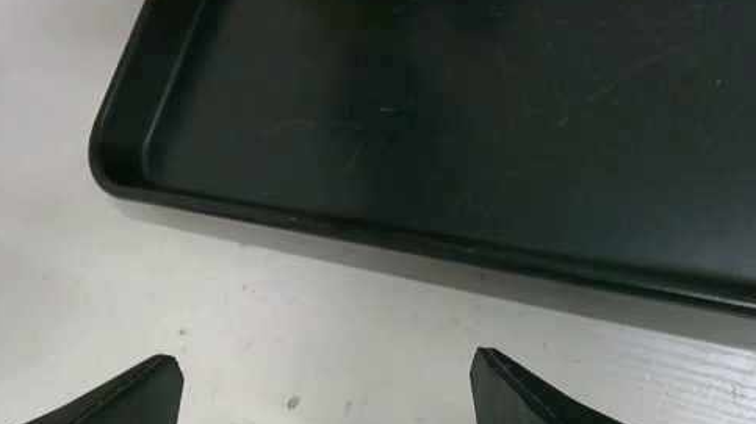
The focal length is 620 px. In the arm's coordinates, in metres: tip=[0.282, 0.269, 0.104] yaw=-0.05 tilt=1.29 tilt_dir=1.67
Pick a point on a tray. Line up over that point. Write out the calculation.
Tray: at (578, 93)
Where the gripper would land: (440, 416)
Gap right in the image ≈ 0.064 m
Gap up in the image ≈ 0.113 m
Image right, in the arm's axes = (cos(yaw), sin(yaw)) = (cos(-0.05), sin(-0.05)) = (0.999, -0.050)
Image up, in the arm's axes = (-sin(yaw), cos(yaw)) = (0.050, 0.999)
Move = gap right × image right + gap up × image up = 0.064 × (0.999, -0.050) + 0.113 × (0.050, 0.999) = (0.070, 0.110) m
New position = tip + move = (0.282, 0.269) + (0.070, 0.110) = (0.352, 0.379) m
Distance to move = √(0.070² + 0.110²) = 0.130 m
Lined up before moving (within 0.02 m)? 0.130 ≥ 0.02, so no
